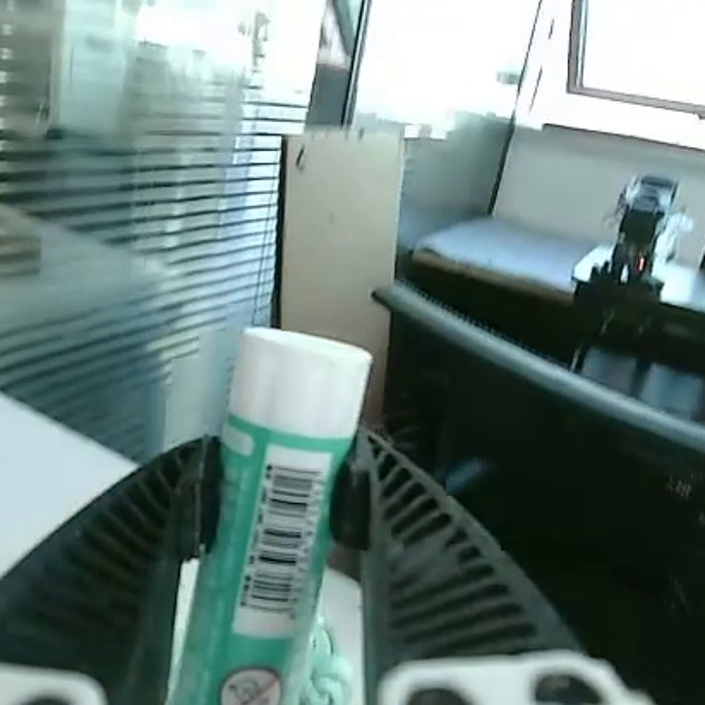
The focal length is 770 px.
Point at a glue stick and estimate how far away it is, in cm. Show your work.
Position in the image: (299, 383)
Opposite edges: (216, 535), (324, 556)
Span in pixels = sqrt((324 - 216)**2 + (556 - 535)**2) = 110 px
Actual span ~ 1.8 cm
Depth = focal length * actual span / span in pixels = 770 * 1.8 / 110 = 12.6 cm
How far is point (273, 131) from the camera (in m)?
1.189
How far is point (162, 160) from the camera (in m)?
1.027
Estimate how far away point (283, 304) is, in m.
1.188
